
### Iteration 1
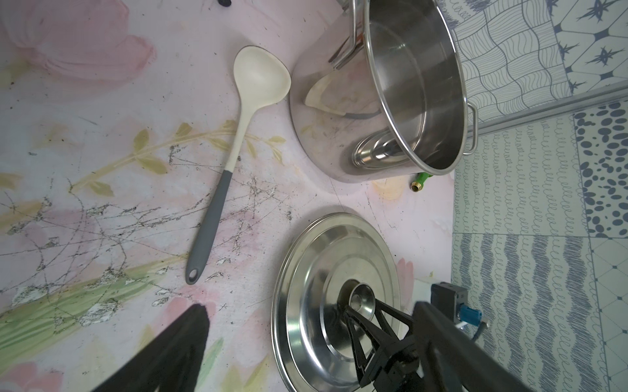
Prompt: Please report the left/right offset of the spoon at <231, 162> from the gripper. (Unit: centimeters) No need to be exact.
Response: left 10 cm


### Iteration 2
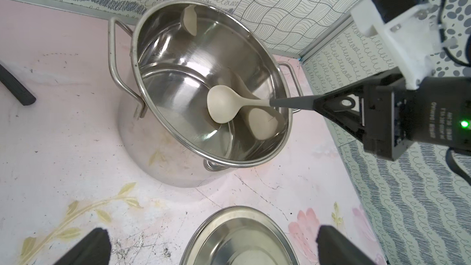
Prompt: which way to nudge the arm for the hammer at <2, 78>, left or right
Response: left


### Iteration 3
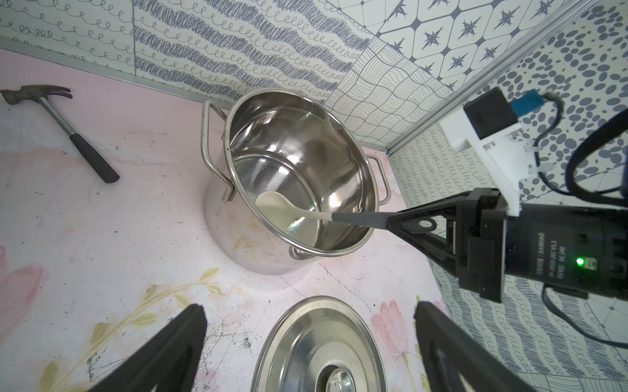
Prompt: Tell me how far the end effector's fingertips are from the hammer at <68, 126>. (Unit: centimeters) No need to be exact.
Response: around 43 cm

